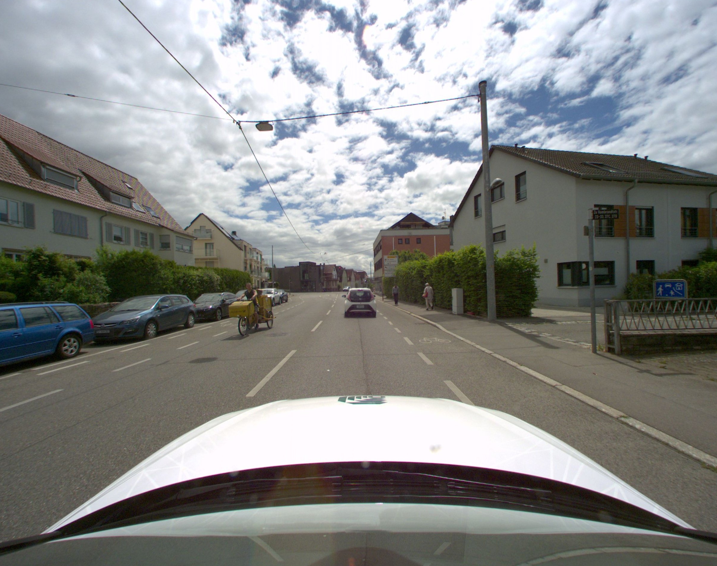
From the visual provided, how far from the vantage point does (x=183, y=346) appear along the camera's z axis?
324 inches

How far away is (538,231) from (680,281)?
6843 mm

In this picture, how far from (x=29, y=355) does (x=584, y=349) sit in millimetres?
12137

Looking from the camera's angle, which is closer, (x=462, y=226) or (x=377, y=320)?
(x=377, y=320)

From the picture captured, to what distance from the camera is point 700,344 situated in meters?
5.75

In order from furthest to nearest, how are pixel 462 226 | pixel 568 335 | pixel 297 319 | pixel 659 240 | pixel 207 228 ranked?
pixel 207 228 > pixel 462 226 > pixel 659 240 > pixel 297 319 > pixel 568 335

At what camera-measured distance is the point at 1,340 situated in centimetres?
583

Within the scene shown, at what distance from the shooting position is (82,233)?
20.8 metres

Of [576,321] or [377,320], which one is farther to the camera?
[377,320]

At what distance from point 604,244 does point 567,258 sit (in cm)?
188

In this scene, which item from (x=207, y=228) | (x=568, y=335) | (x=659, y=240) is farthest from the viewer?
(x=207, y=228)

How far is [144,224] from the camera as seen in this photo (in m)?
26.5

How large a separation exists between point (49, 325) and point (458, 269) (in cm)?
1413

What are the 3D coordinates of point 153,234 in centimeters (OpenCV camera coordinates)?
(-1981, -466, 2804)

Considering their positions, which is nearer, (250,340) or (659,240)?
(250,340)

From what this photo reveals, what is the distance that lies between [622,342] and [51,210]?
94.6 ft

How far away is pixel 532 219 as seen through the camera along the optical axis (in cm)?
1728

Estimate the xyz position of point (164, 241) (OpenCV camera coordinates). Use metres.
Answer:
(-19.19, -4.02, 28.62)

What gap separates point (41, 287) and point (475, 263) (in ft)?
60.7

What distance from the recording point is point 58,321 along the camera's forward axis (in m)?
7.01

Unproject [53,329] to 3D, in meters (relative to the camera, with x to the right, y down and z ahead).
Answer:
(-7.26, 1.10, 6.87)

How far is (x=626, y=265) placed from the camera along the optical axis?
1517cm

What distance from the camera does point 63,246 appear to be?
63.7ft
